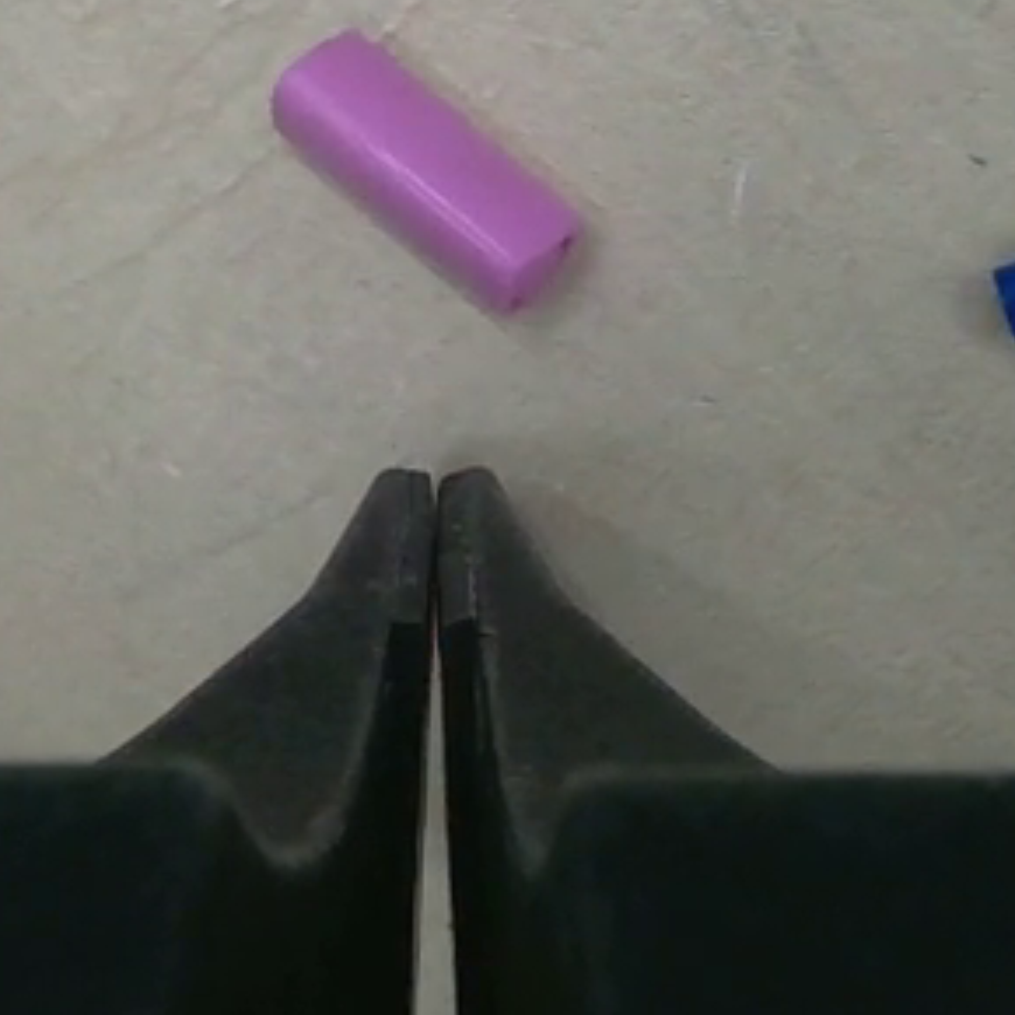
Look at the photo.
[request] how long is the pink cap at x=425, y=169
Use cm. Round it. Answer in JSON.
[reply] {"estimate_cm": 3}
